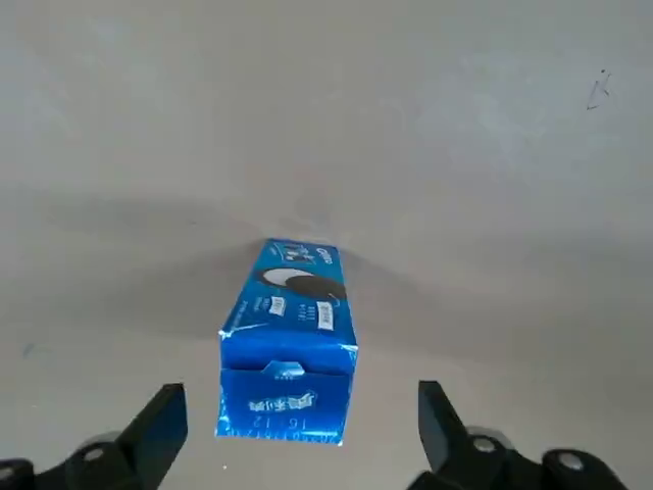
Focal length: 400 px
In the tool frame, the up-or-down offset from the tool line to the blue pack is 0.4 inches up.
The left/right gap between the gripper fingers and the blue pack measures 0.3 inches left.
In the gripper's forward direction, the gap from the tips to the blue pack measures 0.6 inches.
